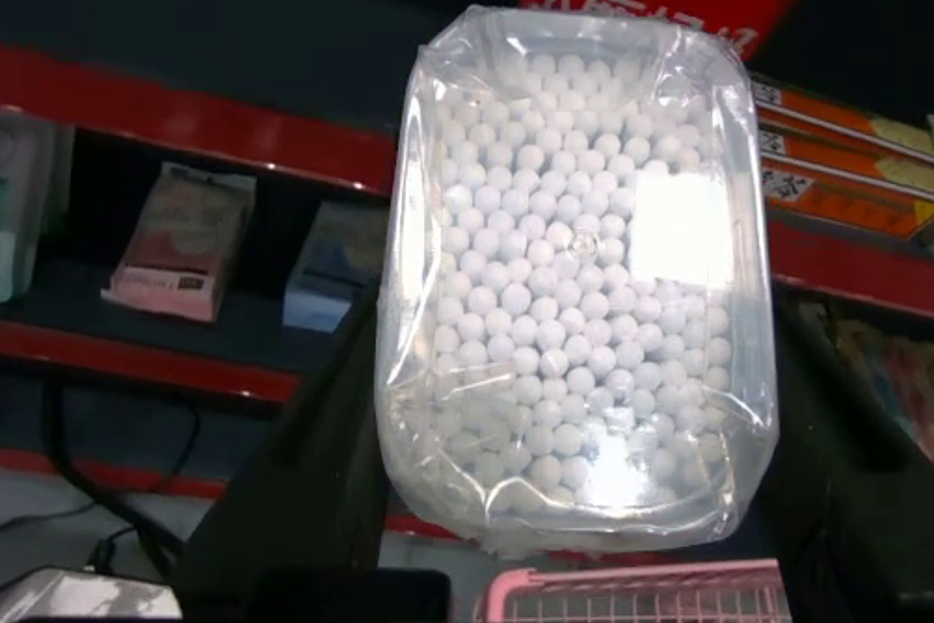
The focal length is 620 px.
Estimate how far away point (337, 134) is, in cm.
39.0
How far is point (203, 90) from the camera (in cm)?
37.7
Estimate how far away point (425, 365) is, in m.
0.09
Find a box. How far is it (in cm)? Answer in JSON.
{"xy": [875, 192], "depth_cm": 41.6}
